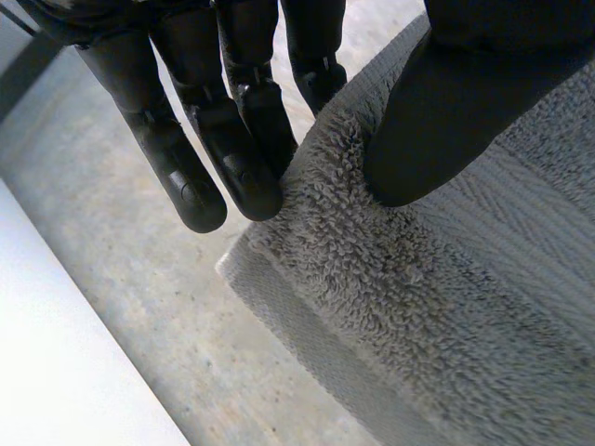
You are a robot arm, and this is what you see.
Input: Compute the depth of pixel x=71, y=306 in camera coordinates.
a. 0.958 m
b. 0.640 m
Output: b.
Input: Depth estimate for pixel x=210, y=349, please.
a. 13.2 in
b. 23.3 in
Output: b.
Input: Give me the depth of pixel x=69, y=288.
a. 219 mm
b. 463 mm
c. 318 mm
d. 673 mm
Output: d.
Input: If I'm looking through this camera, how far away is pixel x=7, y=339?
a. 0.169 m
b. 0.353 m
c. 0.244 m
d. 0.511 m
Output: d.
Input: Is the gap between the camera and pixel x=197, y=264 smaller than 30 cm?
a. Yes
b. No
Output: b.
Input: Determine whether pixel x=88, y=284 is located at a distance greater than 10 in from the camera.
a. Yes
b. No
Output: a.
